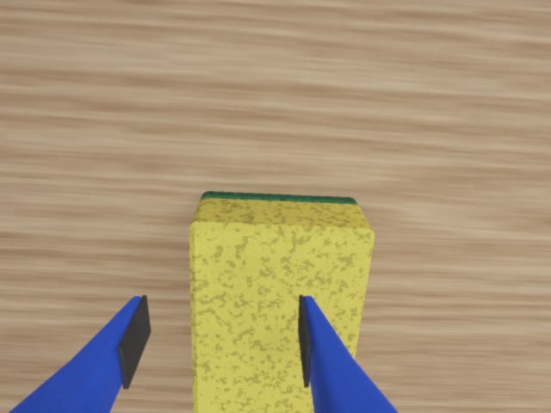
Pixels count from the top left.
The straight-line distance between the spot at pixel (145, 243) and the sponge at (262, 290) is 5 cm.
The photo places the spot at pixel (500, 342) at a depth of 18 cm.
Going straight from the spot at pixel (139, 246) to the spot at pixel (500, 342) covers 16 cm.
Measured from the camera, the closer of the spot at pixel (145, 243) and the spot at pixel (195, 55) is the spot at pixel (195, 55).
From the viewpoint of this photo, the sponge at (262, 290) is 13 cm away.
